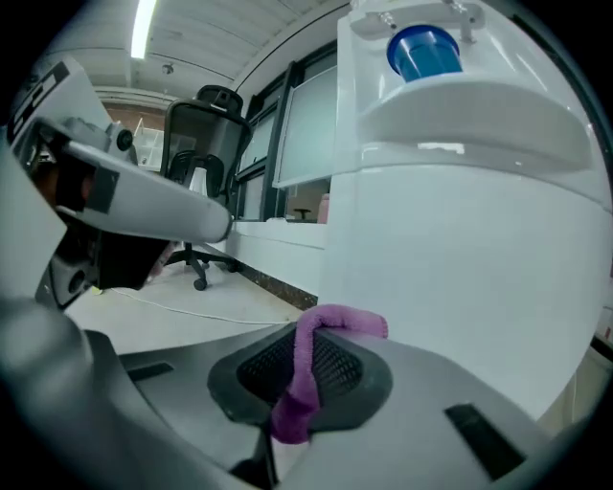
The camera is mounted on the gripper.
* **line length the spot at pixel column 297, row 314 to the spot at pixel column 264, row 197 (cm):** 102.5
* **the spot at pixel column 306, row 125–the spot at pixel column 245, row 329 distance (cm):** 146.0
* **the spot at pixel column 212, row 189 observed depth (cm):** 66.1
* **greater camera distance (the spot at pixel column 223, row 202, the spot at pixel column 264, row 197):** spot at pixel column 264, row 197
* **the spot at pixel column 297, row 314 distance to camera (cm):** 56.3
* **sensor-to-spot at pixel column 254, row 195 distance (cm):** 167.5
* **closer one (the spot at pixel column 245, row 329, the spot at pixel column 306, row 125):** spot at pixel column 245, row 329
